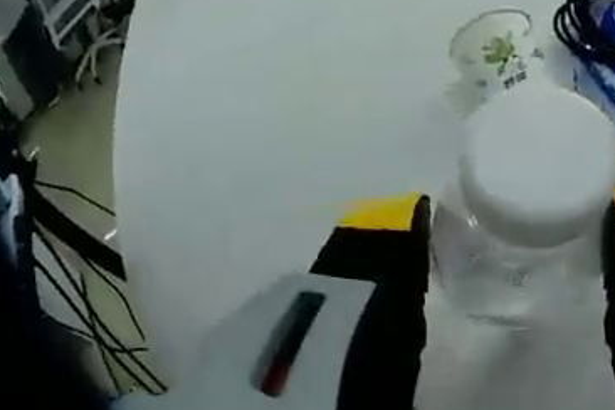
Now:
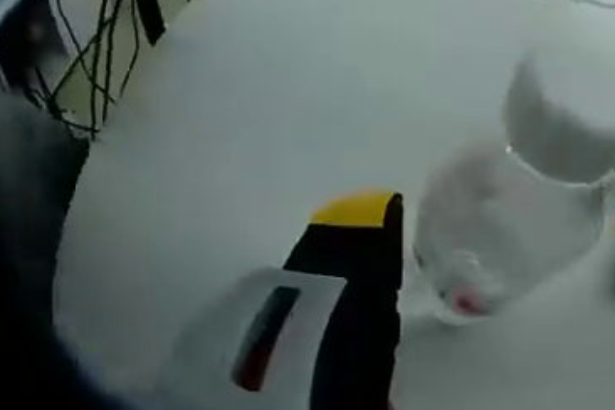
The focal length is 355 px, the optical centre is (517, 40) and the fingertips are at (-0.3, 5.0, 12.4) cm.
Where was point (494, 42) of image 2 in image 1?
[365, 35]
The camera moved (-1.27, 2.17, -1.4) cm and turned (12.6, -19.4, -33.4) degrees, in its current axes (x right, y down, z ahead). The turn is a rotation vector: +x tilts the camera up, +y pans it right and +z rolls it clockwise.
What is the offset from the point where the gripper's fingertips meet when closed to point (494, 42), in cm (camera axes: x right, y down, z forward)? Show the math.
Same point in image 1: (365, 35)
Lens distortion: too large to triangulate
Depth ~ 38.6 cm
Right of the camera = (x - centre x) * depth / focal length = (494 - 517) * 38.6 / 355 = -2.5 cm
Down from the camera = (y - centre y) * depth / focal length = (42 - 40) * 38.6 / 355 = 0.2 cm
From the fingertips = (right, down, depth) - fingertips = (-2.5, 0.2, 38.6) - (-0.3, 5.0, 12.4) = (-2.2, -4.8, 26.2) cm
Between the fingers? no
